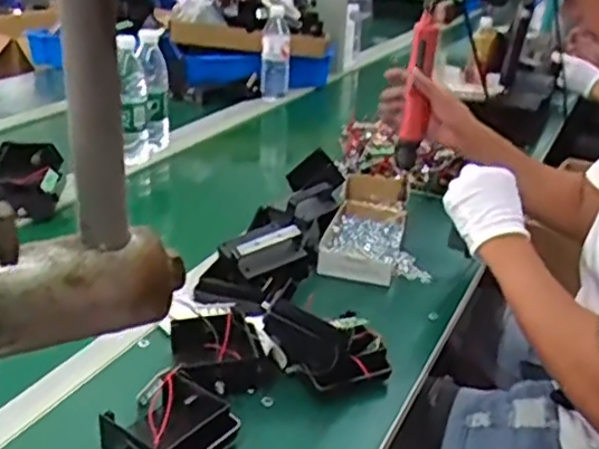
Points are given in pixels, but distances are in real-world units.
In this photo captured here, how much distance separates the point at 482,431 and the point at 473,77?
4.691 feet

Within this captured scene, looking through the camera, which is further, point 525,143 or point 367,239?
point 525,143

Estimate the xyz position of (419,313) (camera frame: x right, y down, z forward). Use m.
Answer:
(0.150, 0.111, 0.889)

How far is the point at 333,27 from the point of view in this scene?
2102 mm

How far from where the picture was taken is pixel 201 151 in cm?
192.5

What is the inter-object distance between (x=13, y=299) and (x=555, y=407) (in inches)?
32.13

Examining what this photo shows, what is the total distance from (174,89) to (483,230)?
3.713ft

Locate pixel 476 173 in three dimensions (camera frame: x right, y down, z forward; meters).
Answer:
(0.216, -0.062, 0.872)

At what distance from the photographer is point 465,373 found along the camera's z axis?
4.123 feet

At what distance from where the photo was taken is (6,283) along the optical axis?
211mm

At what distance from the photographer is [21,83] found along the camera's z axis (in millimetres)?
2191

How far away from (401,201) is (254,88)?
0.813 metres

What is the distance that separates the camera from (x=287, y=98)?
1.871 m

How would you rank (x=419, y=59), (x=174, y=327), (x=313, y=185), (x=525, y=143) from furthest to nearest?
(x=525, y=143) → (x=313, y=185) → (x=419, y=59) → (x=174, y=327)

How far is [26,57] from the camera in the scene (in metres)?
2.222

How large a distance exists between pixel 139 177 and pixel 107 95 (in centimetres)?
114.8

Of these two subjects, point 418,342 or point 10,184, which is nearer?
point 418,342

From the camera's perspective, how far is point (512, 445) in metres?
0.867

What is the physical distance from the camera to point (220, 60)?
1724mm

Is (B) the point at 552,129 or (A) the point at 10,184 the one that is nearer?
(A) the point at 10,184

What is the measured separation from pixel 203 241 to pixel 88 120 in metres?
1.819

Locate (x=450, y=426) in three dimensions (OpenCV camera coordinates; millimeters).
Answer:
(196, 261, 924)

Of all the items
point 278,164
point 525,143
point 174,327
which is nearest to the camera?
point 174,327
